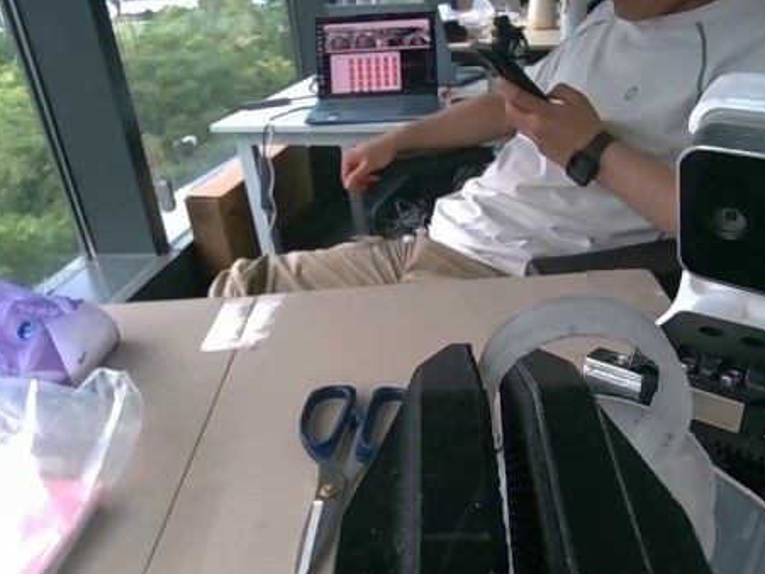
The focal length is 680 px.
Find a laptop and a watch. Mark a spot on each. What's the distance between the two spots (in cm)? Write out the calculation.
Laptop: at (377, 60), depth ~ 142.5 cm
Watch: at (584, 163), depth ~ 84.8 cm
Offset in the image plane ~ 46.8 cm
Depth offset = 142.5 - 84.8 = 57.7 cm
Straight-line distance = sqrt(offset in the image plane**2 + depth offset**2) = sqrt(46.8**2 + 57.7**2) = 74.3 cm
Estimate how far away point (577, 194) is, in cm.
91.9
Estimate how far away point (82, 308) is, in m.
0.54
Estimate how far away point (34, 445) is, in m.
0.42
